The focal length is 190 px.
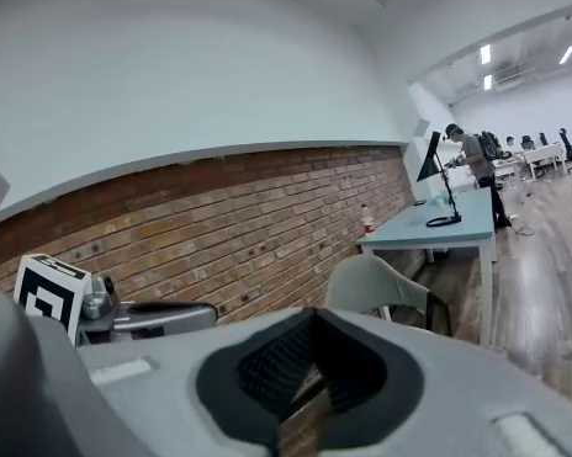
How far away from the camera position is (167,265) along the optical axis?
681mm

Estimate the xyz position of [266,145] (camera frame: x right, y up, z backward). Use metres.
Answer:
(-0.097, 0.391, -0.840)

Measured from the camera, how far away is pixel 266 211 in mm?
912

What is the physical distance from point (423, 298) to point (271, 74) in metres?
1.333

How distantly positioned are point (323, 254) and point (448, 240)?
2.171 ft

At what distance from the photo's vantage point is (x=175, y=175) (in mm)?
720

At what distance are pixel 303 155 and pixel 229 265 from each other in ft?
2.410

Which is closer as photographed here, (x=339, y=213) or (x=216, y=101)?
(x=216, y=101)

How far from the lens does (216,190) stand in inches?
31.59

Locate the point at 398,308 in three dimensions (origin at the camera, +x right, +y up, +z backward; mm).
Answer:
(943, -705, -1355)

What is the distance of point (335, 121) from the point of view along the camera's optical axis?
105.3cm

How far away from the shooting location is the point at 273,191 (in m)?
0.938

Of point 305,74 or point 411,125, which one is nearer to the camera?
point 305,74

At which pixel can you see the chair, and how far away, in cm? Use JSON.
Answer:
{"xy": [381, 286], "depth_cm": 77.1}

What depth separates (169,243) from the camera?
0.694m

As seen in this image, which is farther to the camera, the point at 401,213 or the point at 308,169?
the point at 401,213

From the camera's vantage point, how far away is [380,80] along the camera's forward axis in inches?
59.80

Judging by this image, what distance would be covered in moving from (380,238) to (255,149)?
87.5 centimetres
